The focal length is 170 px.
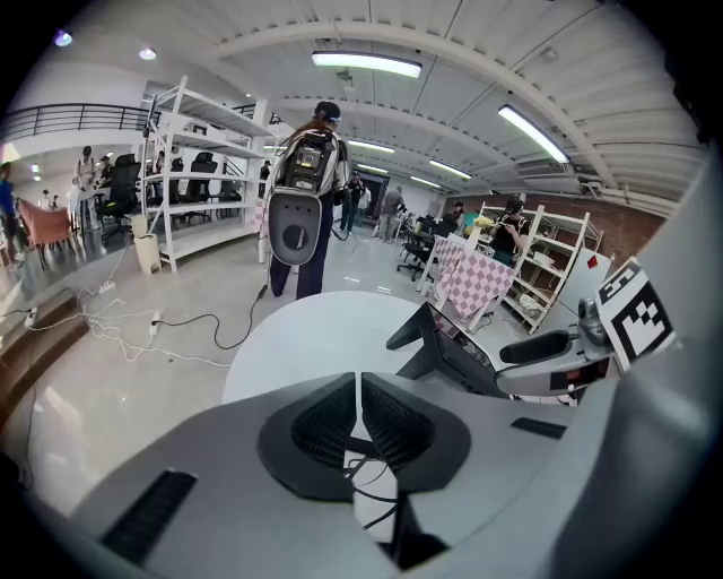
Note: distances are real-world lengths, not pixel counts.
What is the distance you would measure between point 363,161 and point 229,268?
5274mm

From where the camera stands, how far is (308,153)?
807mm

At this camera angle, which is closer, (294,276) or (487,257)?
(487,257)

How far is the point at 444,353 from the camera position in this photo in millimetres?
161

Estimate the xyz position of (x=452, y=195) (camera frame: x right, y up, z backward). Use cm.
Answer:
(318.3, 314.5, -470.4)

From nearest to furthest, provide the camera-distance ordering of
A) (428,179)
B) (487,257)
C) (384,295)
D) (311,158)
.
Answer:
(384,295)
(311,158)
(487,257)
(428,179)

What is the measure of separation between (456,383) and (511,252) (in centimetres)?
223.7

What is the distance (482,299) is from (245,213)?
400.8cm

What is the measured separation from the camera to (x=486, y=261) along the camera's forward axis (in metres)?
1.301

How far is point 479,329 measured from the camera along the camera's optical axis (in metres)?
1.784

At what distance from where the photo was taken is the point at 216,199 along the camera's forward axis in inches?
100.09

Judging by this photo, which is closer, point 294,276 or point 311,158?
point 311,158

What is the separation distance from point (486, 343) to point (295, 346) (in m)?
2.084

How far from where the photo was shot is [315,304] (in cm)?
37.2

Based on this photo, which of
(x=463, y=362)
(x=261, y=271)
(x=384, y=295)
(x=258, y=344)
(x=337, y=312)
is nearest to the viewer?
(x=463, y=362)

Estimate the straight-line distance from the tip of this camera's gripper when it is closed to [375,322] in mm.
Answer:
262

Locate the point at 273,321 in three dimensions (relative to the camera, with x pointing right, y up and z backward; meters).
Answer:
(-0.147, -0.056, -0.292)

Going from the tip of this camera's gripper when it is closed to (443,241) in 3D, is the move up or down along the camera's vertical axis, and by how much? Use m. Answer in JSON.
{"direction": "up", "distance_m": 0.606}

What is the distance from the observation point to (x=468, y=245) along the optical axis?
1.460m

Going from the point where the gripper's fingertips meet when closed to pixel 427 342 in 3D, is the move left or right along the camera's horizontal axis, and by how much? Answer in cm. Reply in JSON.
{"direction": "right", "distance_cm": 8.0}

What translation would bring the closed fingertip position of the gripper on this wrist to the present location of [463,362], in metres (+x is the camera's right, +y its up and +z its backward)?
(0.116, -0.028, -0.057)

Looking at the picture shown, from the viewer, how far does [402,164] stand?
4.553 meters

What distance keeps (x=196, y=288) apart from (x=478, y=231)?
269.1 centimetres

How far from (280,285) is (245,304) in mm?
343

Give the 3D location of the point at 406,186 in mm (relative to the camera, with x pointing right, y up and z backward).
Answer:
(1649, 3394, -4873)

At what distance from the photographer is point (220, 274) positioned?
156.4 centimetres

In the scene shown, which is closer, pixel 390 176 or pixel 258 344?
pixel 258 344
